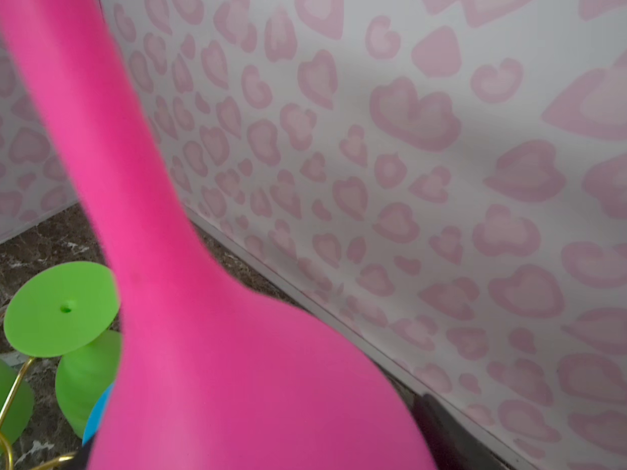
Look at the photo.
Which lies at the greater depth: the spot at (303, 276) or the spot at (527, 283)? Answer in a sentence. I think the spot at (303, 276).
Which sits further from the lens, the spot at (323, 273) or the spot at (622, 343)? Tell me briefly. Farther: the spot at (323, 273)
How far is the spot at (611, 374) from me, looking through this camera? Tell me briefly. Roughly 41.5 centimetres from the viewpoint.
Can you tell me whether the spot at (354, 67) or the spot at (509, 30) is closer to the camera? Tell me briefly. Should be the spot at (509, 30).
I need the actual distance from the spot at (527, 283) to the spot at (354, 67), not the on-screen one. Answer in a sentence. I get 30.1 centimetres.
